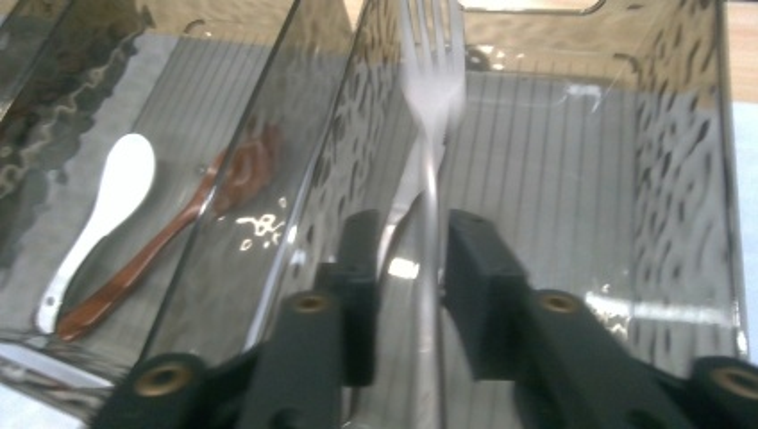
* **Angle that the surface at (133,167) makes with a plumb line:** 73 degrees
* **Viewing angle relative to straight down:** 22 degrees
